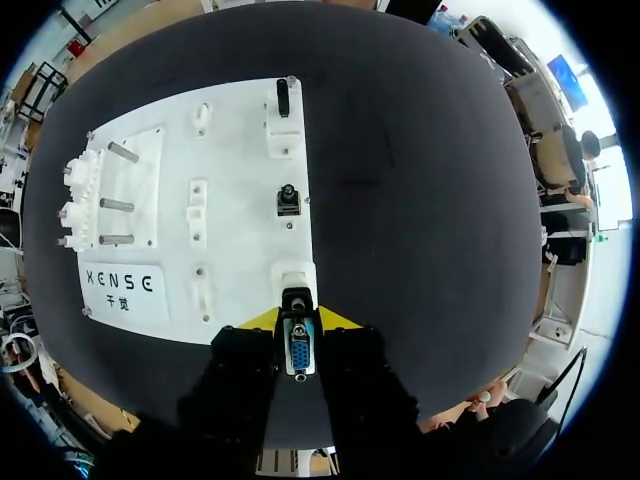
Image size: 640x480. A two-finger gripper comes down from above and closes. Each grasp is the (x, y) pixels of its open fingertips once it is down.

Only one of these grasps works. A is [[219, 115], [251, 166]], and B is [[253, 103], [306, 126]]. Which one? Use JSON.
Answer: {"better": "B", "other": "misses"}

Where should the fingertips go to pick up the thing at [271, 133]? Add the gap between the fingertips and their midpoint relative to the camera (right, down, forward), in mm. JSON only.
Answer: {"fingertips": [[249, 114], [317, 107]], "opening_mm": 54, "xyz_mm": [-19, -97, 144]}

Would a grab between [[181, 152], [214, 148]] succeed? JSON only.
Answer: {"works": false, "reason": "misses"}

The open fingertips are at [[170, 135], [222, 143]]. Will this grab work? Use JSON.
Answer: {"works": false, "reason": "misses"}

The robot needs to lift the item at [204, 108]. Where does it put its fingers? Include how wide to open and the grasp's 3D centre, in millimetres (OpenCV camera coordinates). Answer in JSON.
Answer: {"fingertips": [[188, 122], [219, 118]], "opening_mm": 34, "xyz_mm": [-98, -106, 159]}

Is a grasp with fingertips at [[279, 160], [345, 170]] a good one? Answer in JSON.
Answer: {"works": false, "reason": "misses"}

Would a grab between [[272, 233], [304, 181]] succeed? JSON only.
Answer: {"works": true}

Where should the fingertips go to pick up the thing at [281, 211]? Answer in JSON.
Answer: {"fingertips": [[264, 204], [314, 206]]}

